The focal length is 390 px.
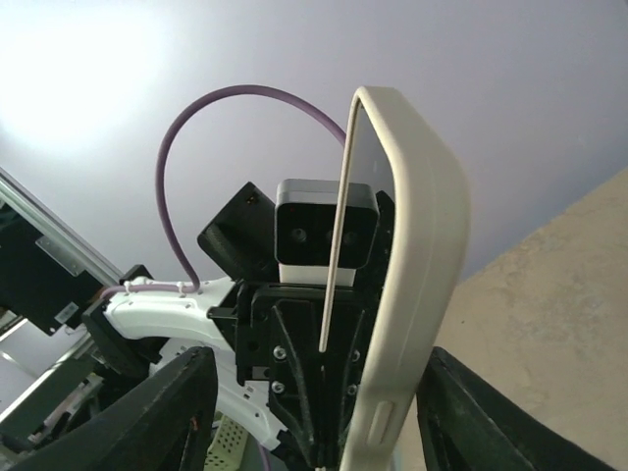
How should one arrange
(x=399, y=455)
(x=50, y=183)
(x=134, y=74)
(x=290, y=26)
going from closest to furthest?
(x=399, y=455) → (x=290, y=26) → (x=134, y=74) → (x=50, y=183)

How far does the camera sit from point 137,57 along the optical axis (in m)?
0.65

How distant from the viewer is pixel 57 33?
642 mm

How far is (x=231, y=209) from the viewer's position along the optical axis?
0.28 metres

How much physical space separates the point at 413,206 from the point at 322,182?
5.68 inches

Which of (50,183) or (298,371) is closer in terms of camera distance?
(298,371)

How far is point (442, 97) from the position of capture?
65.1 cm

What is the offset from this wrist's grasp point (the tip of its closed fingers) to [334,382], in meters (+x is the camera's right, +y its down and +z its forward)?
(0.008, 0.031, 0.070)

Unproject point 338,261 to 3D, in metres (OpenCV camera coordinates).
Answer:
(0.012, 0.015, 0.202)

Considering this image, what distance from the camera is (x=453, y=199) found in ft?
0.20

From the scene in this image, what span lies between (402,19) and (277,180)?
1.117 feet

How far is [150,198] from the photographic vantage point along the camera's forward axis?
29.52 inches

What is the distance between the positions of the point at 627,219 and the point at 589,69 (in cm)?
26.0

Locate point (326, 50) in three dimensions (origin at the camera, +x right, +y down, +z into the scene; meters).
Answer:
(0.020, -0.303, 0.633)

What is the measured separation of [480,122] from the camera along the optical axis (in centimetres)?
66.3

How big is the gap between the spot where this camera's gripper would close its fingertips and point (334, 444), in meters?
0.07

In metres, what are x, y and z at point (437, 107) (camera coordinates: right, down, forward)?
(0.211, -0.216, 0.658)

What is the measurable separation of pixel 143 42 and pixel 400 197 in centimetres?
72.5

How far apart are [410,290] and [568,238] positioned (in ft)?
2.18

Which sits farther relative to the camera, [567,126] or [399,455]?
[567,126]

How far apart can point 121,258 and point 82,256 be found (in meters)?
0.07

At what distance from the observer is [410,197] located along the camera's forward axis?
6.1cm

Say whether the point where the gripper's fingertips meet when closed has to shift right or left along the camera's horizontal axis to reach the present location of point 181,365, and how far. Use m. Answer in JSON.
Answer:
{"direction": "left", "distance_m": 0.028}

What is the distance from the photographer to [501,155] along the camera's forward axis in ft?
2.23

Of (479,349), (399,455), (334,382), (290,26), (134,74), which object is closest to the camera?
(334,382)

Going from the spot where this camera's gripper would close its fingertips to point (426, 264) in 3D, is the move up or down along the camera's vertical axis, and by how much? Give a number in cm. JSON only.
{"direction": "up", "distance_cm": 2.8}

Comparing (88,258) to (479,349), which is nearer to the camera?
(479,349)
